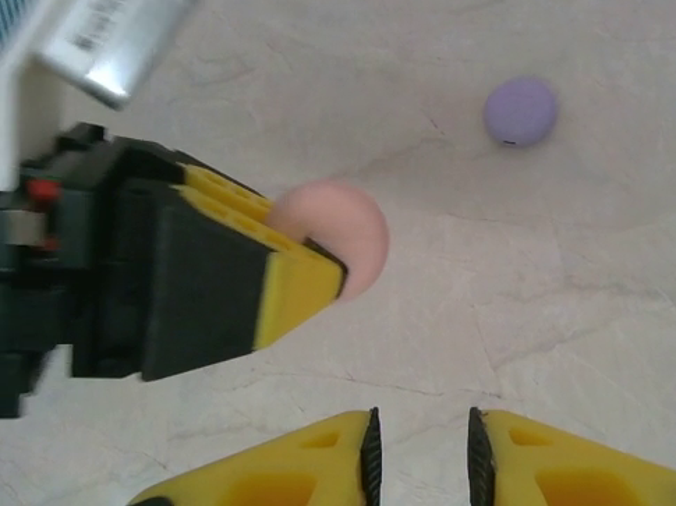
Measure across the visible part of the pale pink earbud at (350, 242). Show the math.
Real size ≈ 4.5 cm
Opposite edges: (297, 188), (380, 273)
Size in the image = sqrt((380 - 297)^2 + (273 - 188)^2) = 119 px
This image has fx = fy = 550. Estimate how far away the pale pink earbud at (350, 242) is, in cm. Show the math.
Distance from the camera = focal length * real size / size in the image = 550 * 4.5 / 119 = 20.8 cm
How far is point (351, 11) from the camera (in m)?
0.48
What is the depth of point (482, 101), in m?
0.41
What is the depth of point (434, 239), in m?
0.38
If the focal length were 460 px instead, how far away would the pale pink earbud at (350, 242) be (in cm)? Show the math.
Distance from the camera = focal length * real size / size in the image = 460 * 4.5 / 119 = 17.4 cm
